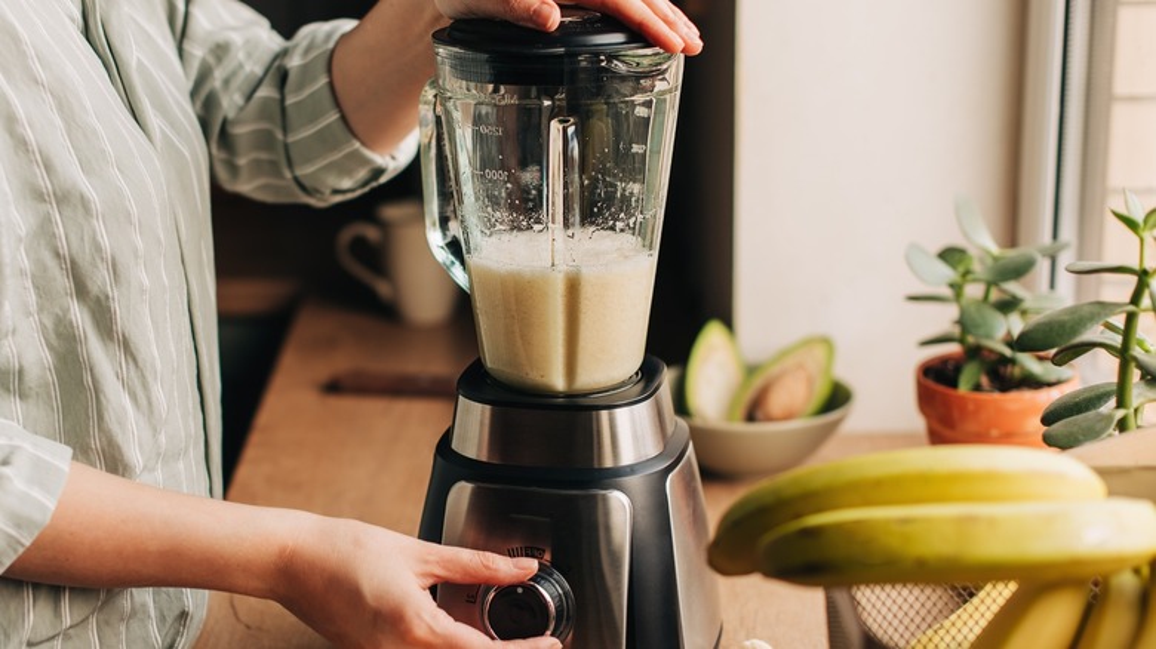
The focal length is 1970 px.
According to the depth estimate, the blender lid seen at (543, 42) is 1.1 meters from the camera.
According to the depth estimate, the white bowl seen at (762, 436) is 1.5 meters from the camera.
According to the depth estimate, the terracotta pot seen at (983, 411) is 1.4 meters from the camera.
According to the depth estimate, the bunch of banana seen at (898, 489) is 1.0 meters from the camera.
